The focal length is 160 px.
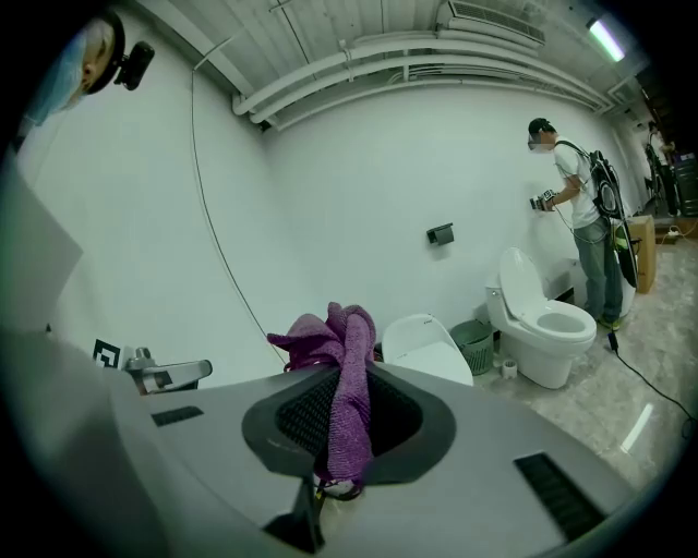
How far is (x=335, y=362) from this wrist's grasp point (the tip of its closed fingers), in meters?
0.009

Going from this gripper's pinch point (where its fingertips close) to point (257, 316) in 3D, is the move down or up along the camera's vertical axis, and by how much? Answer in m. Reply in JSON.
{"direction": "down", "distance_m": 0.130}

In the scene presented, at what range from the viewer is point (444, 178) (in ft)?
3.645

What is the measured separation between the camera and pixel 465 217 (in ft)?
3.686

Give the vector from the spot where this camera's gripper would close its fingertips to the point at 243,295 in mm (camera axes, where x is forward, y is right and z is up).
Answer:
(583, -498, -25)

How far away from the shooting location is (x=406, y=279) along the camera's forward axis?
49.19 inches

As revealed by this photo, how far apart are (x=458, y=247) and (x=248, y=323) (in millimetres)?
1469

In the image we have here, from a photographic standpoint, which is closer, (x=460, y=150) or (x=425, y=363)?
(x=425, y=363)

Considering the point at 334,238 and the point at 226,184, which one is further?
the point at 334,238

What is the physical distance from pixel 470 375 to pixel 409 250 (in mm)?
920

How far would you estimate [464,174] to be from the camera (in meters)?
1.079

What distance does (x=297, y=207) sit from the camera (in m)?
1.310

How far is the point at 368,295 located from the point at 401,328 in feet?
1.370

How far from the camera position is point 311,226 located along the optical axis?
1312mm

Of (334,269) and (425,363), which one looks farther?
(334,269)

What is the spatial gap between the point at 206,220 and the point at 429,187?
1.460 m

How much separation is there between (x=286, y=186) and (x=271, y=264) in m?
0.808

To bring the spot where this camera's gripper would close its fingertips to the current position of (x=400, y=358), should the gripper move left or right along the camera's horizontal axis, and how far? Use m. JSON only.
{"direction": "right", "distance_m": 0.289}

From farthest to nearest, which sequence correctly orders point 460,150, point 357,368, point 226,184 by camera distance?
point 460,150 > point 226,184 > point 357,368

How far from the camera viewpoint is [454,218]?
114.0cm

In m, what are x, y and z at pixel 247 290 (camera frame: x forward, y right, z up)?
(0.718, -0.505, -0.054)

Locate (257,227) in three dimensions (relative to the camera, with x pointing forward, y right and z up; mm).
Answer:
(947, -600, 333)

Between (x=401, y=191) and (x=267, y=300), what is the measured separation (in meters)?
1.220

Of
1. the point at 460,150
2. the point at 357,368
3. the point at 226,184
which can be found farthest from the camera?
the point at 460,150

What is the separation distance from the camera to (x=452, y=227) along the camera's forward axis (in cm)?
115.0

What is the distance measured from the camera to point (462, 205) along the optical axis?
111.5 centimetres

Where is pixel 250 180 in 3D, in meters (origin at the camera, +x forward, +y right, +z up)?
(0.974, -0.731, 0.713)
